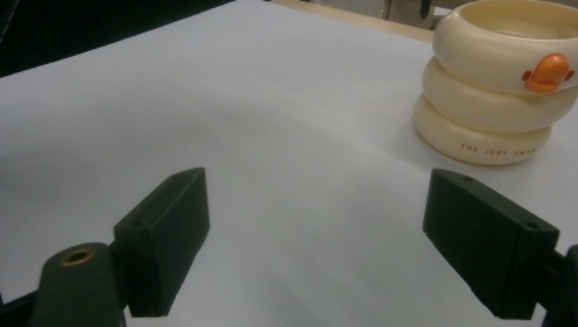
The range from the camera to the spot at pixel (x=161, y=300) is 0.068 meters.
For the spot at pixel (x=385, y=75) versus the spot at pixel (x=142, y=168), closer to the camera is the spot at pixel (x=142, y=168).
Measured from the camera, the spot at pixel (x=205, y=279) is 0.183 meters away.
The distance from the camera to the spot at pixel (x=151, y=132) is 0.289 meters.
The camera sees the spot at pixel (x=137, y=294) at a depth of 0.068 meters.
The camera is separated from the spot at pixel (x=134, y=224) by 0.065 meters.
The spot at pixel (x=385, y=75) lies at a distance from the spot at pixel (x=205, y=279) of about 0.291 meters.
